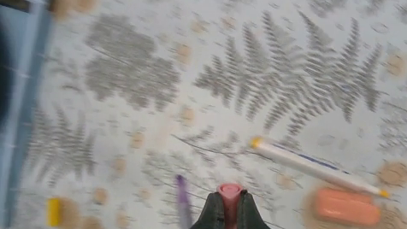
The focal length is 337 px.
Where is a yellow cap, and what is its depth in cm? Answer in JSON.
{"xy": [55, 211], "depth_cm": 37.5}
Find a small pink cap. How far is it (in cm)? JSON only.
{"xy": [229, 192], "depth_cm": 14.1}
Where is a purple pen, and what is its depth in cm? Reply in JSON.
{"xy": [183, 200], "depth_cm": 31.3}
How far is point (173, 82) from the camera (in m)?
0.32
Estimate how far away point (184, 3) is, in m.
0.31
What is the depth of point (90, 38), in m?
0.36
